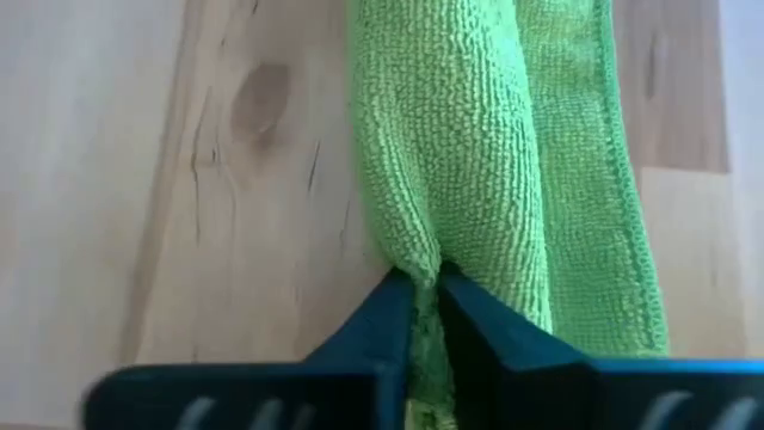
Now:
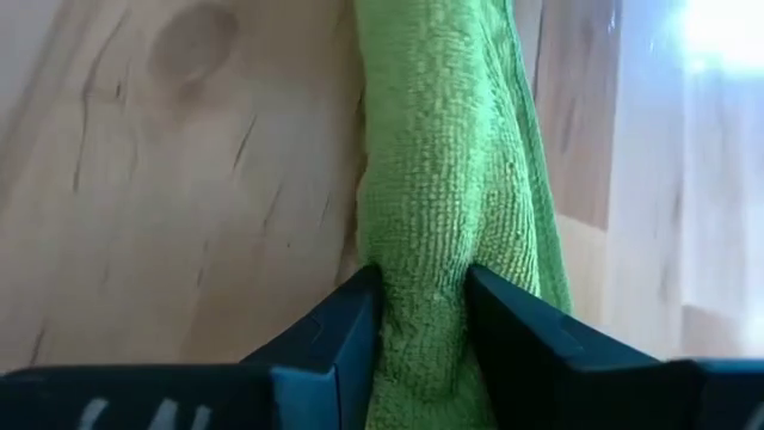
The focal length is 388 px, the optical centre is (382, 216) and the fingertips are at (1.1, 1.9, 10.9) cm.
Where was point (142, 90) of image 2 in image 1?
[230, 150]
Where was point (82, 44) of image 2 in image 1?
[186, 125]
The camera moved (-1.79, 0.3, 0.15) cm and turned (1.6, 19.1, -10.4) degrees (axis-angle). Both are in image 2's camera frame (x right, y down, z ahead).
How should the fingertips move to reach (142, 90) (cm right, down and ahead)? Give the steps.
Match in image 1: (230, 150)
Lens distortion: small
Corrected for the turn = (230, 150) rotated by (-1.6, -19.1, 10.4) degrees = (72, 103)
Shift in x = 72 - 142 = -70 px
Pixels from centre = 72 - 382 = -310 px
Depth = (focal length * move right - pixels from centre * move ahead) / shift = (388 * (-1.79) - (-310) * 0.15) / (-70) = (-694.52 - (-46.5)) / (-70) = -648.02 / (-70) = 9.3 cm
Right of the camera = (x - centre x) * depth / focal length = (142 - 382) * 9.3 / 388 = -5.8 cm
Down from the camera = (y - centre y) * depth / focal length = (90 - 216) * 9.3 / 388 = -3.0 cm
Offset = (right, down, depth) - fingertips = (-5.8, -3.0, 9.3) - (1.1, 1.9, 10.9) = (-6.9, -4.9, -1.6) cm
Between the fingers? no
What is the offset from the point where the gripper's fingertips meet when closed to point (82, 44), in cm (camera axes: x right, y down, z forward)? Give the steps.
Match in image 1: (186, 125)
Lens distortion: small
Corrected for the turn = (186, 125) rotated by (-1.6, -19.1, 10.4) degrees = (13, 57)
Shift in x = 13 - 82 = -69 px
Pixels from centre = 13 - 382 = -369 px
Depth = (focal length * move right - pixels from centre * move ahead) / shift = (388 * (-1.79) - (-369) * 0.15) / (-69) = (-694.52 - (-55.35)) / (-69) = -639.17 / (-69) = 9.3 cm
Right of the camera: about -7.3 cm
Down from the camera: about -4.2 cm
Offset = (right, down, depth) - fingertips = (-7.3, -4.2, 9.3) - (1.1, 1.9, 10.9) = (-8.4, -6.1, -1.6) cm
Between the fingers? no
